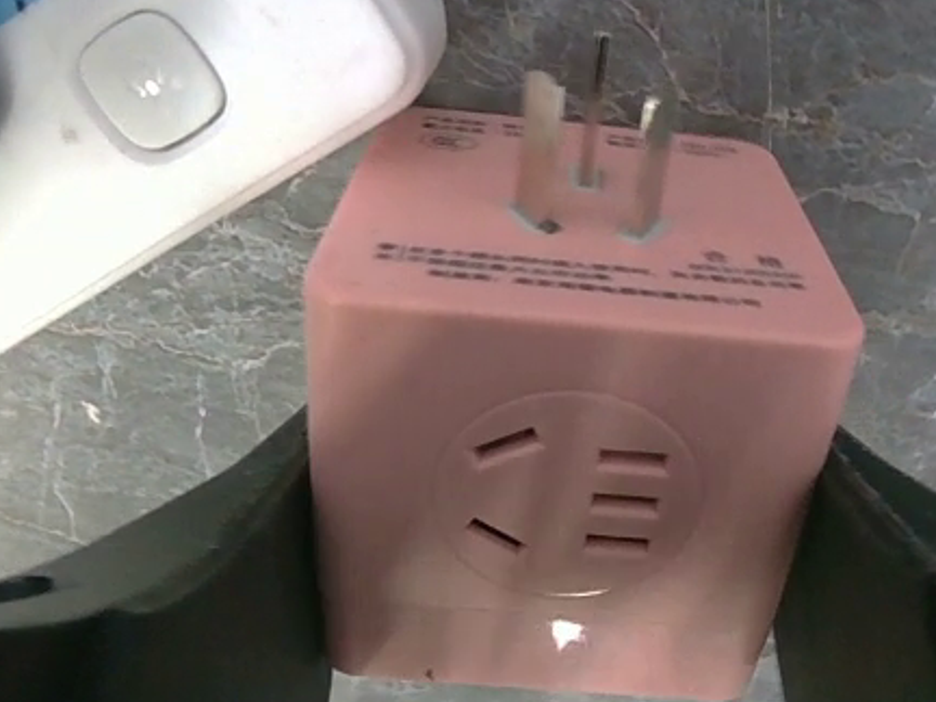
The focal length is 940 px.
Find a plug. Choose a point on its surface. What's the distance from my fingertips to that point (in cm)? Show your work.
Where the fingertips would meet: at (561, 410), depth ≈ 15.0 cm
Plug: at (586, 328), depth ≈ 9.7 cm
Forward = object depth - fingertip depth = 9.7 - 15.0 = -5.3 cm
Right of the fingertips ≈ 0.3 cm
Down from the fingertips ≈ -1.4 cm
Distance = sqrt(forward^2 + right^2 + down^2) = sqrt((-5.3)^2 + 0.3^2 + (-1.4)^2) = 5.5 cm
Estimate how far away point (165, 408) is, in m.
0.172
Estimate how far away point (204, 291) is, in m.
0.160
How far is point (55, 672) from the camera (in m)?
0.058
